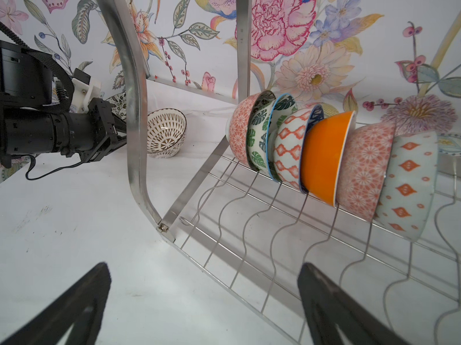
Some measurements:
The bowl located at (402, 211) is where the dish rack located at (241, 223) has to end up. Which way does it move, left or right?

Right.

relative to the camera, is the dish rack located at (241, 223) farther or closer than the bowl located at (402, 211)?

Farther.

